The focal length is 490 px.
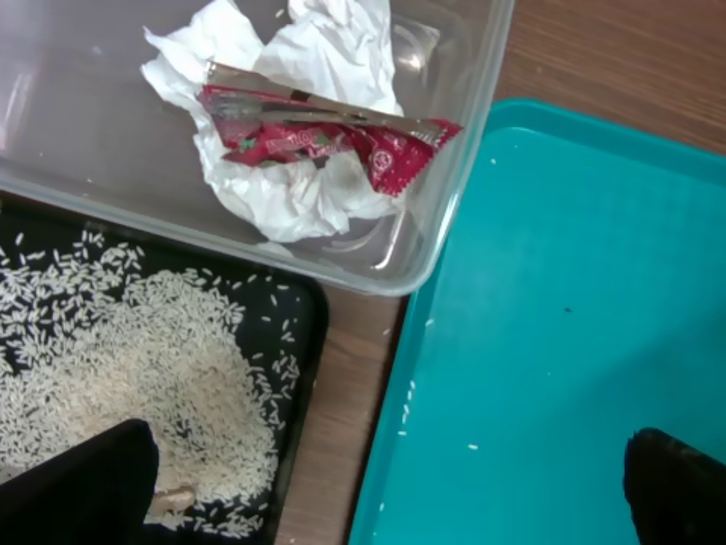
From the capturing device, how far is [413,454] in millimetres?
319

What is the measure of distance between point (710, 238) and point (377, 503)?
0.954 ft

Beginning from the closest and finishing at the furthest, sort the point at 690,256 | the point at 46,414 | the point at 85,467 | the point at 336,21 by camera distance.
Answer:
the point at 85,467 → the point at 336,21 → the point at 46,414 → the point at 690,256

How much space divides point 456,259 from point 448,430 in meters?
0.112

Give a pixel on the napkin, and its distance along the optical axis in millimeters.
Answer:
(295, 205), 290 millimeters

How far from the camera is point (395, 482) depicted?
12.53 inches

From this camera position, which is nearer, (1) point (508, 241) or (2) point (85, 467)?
(2) point (85, 467)

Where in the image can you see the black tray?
[295, 302]

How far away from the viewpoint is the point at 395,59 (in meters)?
0.317

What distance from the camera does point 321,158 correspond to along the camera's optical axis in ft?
0.920

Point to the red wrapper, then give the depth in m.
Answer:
(315, 137), 0.255 m

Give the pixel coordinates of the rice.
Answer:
[105, 364]

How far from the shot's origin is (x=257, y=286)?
31.3 centimetres

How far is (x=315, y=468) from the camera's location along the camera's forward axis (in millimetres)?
318

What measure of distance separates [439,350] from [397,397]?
1.60 inches

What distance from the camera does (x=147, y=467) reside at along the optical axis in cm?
9.5

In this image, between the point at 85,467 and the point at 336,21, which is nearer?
the point at 85,467

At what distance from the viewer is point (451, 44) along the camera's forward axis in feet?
1.048

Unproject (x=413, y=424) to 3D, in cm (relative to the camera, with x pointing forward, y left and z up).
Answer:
(31.9, -3.3, -9.9)

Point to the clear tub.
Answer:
[389, 255]

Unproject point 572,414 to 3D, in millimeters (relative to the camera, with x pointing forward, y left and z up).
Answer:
(322, -142, -96)

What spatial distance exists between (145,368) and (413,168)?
21.0cm
